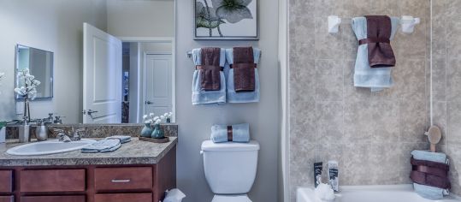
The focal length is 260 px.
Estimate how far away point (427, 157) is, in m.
1.761
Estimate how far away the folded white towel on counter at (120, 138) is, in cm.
186.8
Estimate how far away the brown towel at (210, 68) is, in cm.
199.1
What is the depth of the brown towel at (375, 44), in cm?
175.1
